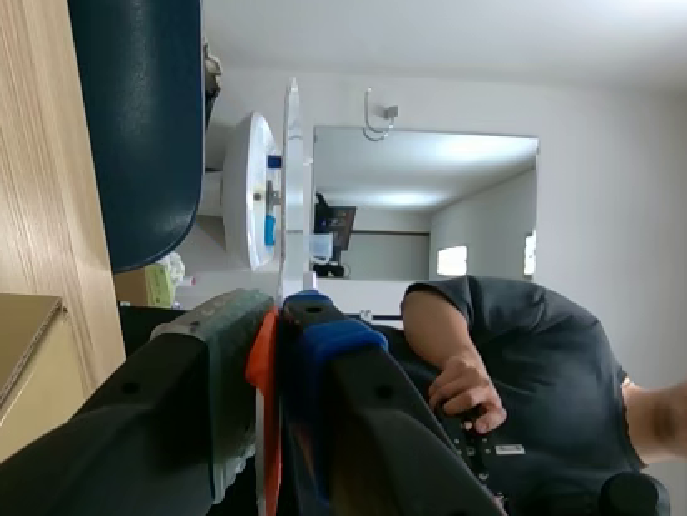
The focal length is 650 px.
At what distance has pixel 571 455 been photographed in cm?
104.0

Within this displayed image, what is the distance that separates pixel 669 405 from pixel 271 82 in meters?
2.020

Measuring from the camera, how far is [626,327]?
8.494 ft

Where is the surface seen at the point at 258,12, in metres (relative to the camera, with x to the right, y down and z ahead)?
(-0.279, -0.805, 2.185)

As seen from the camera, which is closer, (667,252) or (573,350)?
(573,350)

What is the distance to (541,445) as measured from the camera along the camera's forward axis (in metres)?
1.033

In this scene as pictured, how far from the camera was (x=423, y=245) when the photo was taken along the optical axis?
3.121 m

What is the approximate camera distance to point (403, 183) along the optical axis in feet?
9.752

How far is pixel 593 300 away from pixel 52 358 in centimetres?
265.4

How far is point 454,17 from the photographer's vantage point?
7.006ft

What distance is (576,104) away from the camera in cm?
261.6

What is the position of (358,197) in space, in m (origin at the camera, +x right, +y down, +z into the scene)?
(0.070, -0.284, 3.113)

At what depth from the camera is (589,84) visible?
8.494 feet

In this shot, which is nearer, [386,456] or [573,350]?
[386,456]

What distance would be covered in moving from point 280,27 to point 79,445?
236.6 centimetres

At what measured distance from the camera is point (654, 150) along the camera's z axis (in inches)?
102.66

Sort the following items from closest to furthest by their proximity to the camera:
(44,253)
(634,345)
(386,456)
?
1. (386,456)
2. (44,253)
3. (634,345)

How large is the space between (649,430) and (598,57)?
1.669 m

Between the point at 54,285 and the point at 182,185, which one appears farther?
the point at 182,185

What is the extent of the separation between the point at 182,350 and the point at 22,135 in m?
0.337

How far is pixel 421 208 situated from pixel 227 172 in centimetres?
113.0

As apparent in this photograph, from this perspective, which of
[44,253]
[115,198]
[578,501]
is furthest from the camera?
[578,501]

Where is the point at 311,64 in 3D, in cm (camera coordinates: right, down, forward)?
(-12.3, -75.0, 257.5)
